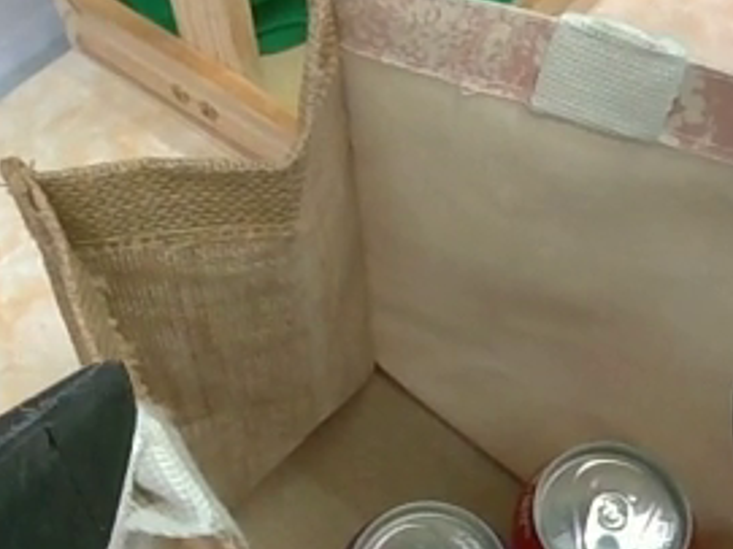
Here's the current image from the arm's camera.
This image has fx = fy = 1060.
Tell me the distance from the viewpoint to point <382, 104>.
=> ~32.7 cm
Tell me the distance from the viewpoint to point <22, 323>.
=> ~55.1 cm
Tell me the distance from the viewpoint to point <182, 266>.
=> ~28.9 cm
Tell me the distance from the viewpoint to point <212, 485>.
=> ~40.7 cm
